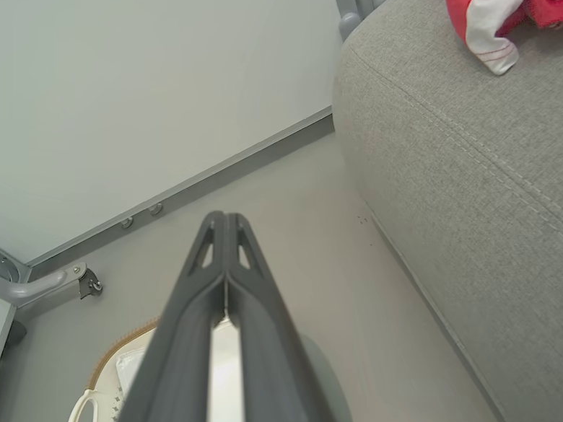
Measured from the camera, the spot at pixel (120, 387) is 481 mm away.
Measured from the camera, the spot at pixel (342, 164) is 766 mm away.
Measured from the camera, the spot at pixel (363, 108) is 371 mm away.
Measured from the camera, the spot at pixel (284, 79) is 713 mm away.
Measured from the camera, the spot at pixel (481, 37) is 252 mm away.
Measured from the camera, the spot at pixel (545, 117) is 227 mm away.
